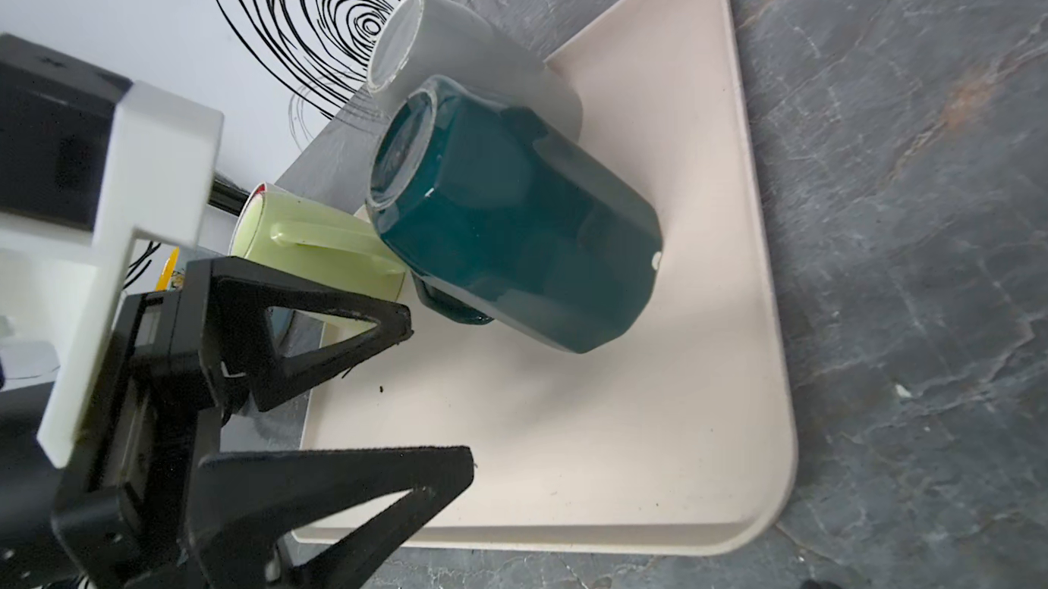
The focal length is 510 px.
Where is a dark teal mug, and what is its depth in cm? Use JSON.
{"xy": [527, 238], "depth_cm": 18.9}
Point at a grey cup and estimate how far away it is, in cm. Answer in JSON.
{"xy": [435, 39], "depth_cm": 24.2}
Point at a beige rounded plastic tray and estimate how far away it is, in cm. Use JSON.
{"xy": [633, 443], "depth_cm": 21.5}
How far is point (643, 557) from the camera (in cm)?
20.0
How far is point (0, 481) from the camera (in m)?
0.134
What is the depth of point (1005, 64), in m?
0.163
